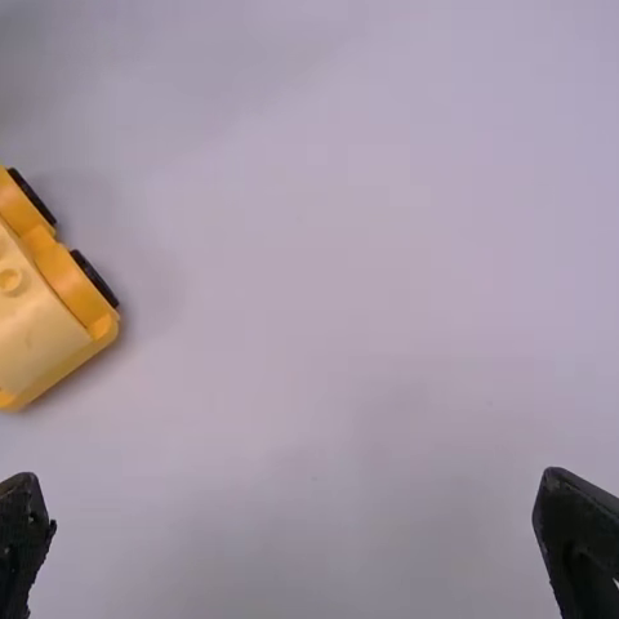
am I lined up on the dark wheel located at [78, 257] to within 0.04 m No
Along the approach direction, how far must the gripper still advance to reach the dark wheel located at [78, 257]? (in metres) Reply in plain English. The forward offset of the dark wheel located at [78, 257] from the gripper's fingertips along the gripper's pointing direction is 0.101 m.
